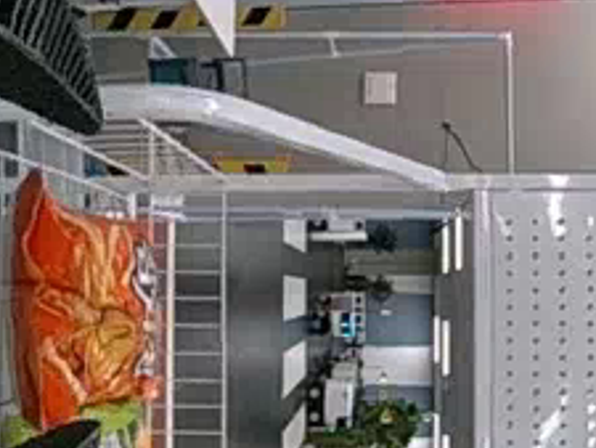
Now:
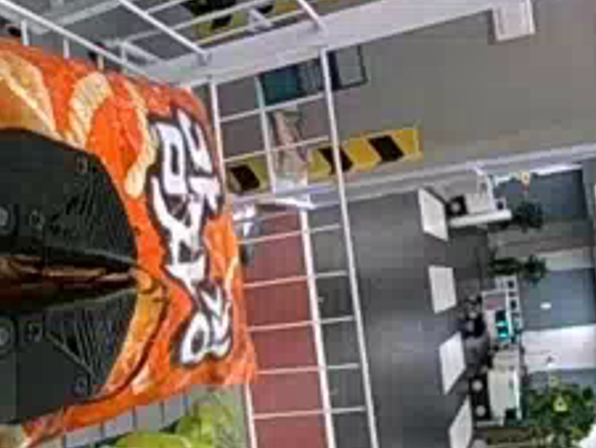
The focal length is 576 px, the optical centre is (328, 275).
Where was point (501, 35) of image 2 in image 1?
[369, 100]
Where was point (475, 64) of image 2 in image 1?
[344, 118]
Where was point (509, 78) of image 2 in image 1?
[371, 136]
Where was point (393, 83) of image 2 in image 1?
hidden
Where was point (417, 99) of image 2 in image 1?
hidden
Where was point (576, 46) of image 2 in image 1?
[426, 121]
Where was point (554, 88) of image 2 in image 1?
[405, 152]
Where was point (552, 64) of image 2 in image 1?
[405, 132]
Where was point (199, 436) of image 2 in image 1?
[129, 410]
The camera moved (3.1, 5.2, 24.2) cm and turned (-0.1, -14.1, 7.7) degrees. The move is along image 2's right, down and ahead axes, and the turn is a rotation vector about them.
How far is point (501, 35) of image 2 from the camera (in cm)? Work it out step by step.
In image 1: (369, 100)
Lens distortion: small
Without the rotation = (369, 100) rotated by (0.1, 14.1, -7.7) degrees = (491, 77)
Disparity in y = 77 - 35 = 42 px
Pixels from centre = 77 - 275 = -198 px
Depth = (focal length · move down - pixels from centre · move ahead) / disparity = (576 · 5.2 - (-198) · 24.2) / 42 = (2995.2 - (-4791.6)) / 42 = 7786.8 / 42 = 185.4 cm
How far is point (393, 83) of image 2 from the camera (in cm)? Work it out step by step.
In image 1: hidden, so can't triangulate
Depth by eye ≈ 198.7 cm
